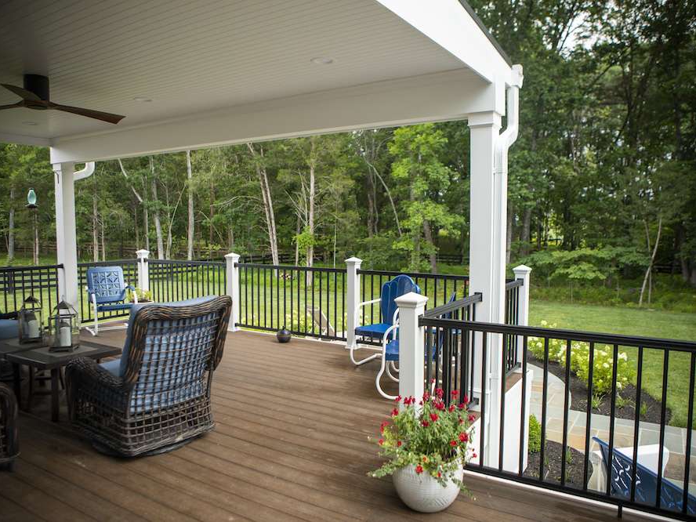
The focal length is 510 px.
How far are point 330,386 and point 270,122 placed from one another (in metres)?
2.79

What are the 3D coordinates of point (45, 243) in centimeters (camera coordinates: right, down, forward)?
(-1205, -70, 2093)

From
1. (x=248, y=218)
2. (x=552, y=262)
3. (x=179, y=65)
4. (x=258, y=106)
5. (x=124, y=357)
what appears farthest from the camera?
(x=248, y=218)

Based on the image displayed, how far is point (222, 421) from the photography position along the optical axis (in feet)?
12.3

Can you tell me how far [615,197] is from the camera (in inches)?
570

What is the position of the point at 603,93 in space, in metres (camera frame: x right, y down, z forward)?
(7.82, -5.12, 15.52)

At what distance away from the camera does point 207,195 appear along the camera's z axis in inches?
793

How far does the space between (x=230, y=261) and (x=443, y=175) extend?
1064 cm

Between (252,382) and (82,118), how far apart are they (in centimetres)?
401

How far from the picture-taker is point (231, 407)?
4024mm

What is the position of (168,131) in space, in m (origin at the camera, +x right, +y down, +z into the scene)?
(-2.22, -1.60, 6.44)

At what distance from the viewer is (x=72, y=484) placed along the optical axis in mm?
2823

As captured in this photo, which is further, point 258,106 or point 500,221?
point 258,106

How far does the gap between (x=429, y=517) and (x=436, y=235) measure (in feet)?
53.6

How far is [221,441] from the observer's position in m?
3.38

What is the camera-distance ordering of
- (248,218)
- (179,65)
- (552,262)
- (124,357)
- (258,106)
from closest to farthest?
(124,357), (179,65), (258,106), (552,262), (248,218)

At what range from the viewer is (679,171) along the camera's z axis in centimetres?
1306

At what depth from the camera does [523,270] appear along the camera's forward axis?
5.40 meters

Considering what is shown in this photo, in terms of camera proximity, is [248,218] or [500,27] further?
[248,218]

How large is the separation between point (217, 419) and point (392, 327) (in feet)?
5.07

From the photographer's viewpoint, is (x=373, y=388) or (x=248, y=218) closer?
(x=373, y=388)

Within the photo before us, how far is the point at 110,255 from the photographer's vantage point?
22.0 m

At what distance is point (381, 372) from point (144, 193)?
18.5m
